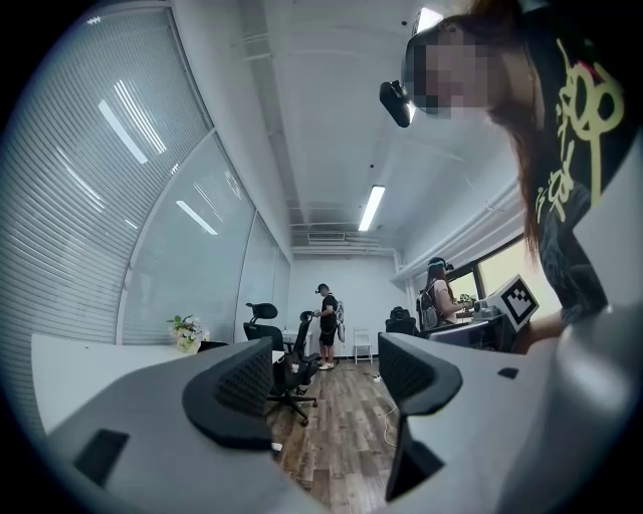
Report the depth value at the office chair seen at <294, 387>.
A) 0.55 metres
B) 1.12 metres
Answer: B) 1.12 metres
Let me know the depth of the spot at <278, 154>.
A) 1.20 metres
B) 4.21 metres
C) 7.90 metres
D) 2.24 metres
Answer: D) 2.24 metres
I'd like the distance from the camera to the spot at <246, 268>.
A) 0.78 metres
B) 1.65 metres
Answer: B) 1.65 metres
